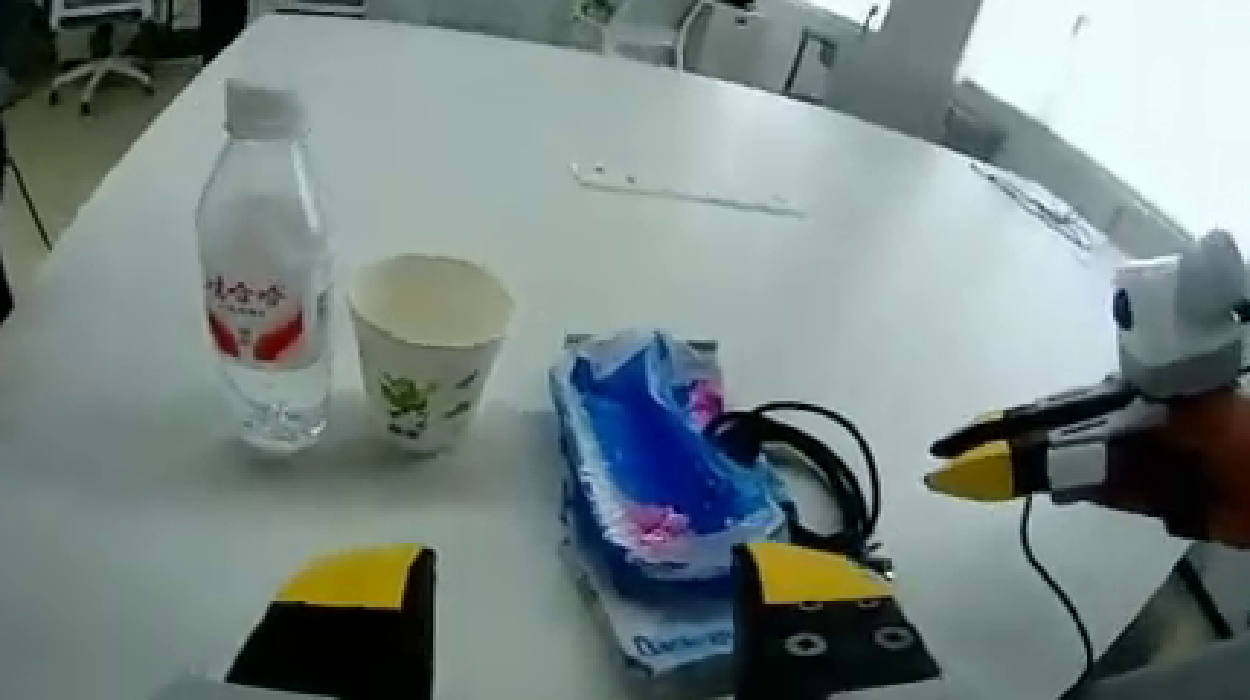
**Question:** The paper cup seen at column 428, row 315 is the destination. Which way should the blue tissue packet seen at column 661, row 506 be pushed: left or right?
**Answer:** left

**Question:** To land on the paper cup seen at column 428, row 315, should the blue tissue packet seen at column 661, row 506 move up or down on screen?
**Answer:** up

